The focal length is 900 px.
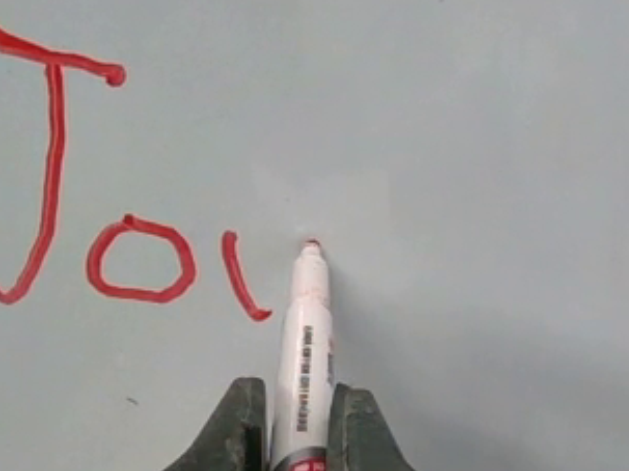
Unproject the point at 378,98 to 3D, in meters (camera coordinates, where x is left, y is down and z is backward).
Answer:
(-0.014, -0.029, -0.195)

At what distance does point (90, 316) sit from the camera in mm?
209

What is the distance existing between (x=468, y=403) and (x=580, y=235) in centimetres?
5.1

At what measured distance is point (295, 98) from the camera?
19.3 centimetres

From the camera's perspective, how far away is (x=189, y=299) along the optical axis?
0.209 m

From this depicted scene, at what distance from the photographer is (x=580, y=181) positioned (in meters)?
0.205

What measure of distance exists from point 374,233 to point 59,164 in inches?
2.77

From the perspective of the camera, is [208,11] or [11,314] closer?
[208,11]

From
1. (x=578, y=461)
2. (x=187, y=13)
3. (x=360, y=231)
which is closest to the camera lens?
(x=187, y=13)

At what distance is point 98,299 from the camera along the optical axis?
20.7 centimetres

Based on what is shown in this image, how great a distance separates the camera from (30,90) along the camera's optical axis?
0.188m

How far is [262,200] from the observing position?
0.201 m

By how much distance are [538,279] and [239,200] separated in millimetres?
74

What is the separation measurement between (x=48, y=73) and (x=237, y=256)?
5.6 centimetres

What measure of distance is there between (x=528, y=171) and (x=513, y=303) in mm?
34

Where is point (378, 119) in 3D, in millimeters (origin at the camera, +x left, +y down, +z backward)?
(-14, -25, -196)

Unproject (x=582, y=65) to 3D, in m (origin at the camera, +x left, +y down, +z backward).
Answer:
(-0.058, -0.037, -0.195)

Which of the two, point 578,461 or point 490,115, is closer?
point 490,115

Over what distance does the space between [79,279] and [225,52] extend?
6.1 centimetres

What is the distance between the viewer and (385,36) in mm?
189

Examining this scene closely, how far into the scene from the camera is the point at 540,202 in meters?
0.207

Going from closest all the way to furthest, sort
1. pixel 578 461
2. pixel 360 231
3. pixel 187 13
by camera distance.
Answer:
pixel 187 13
pixel 360 231
pixel 578 461

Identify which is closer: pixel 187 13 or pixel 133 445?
pixel 187 13
